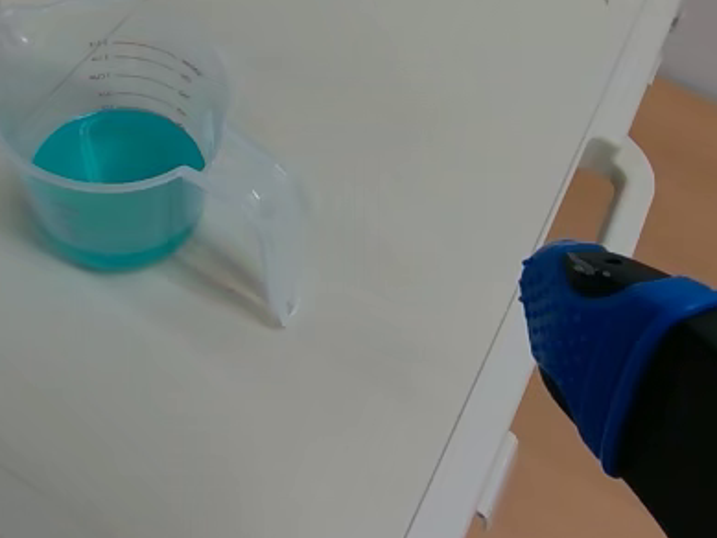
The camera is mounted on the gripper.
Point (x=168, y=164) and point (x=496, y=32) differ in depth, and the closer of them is point (x=168, y=164).
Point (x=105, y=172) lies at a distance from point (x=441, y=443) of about 0.197m.
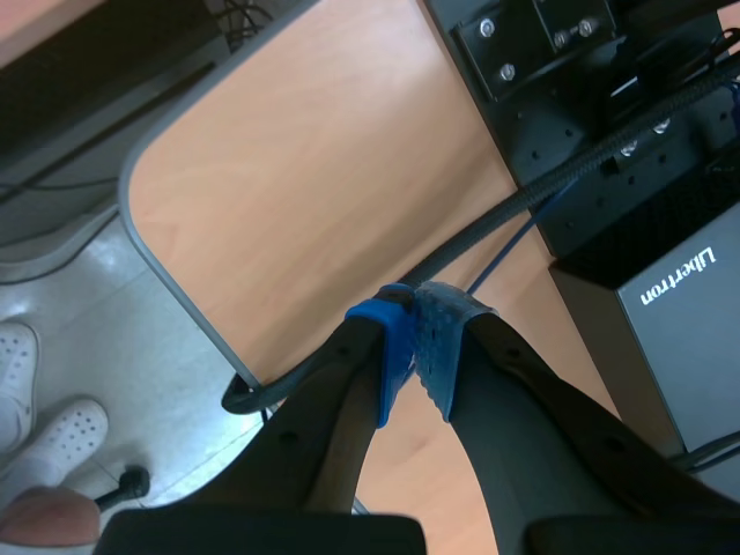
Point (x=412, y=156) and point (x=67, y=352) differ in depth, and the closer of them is point (x=412, y=156).
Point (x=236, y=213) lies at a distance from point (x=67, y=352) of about 0.948m.
